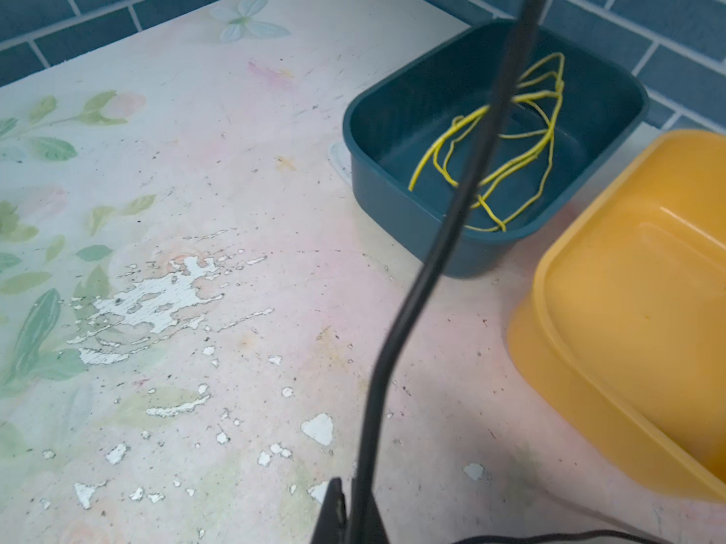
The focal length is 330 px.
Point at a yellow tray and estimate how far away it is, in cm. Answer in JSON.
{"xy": [679, 304], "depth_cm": 25.9}
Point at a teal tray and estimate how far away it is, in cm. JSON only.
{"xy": [374, 193], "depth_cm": 24.5}
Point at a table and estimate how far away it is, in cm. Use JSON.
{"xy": [172, 151], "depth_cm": 32.1}
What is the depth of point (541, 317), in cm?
18.1
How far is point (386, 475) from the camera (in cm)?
20.5
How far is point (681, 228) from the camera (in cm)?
28.6
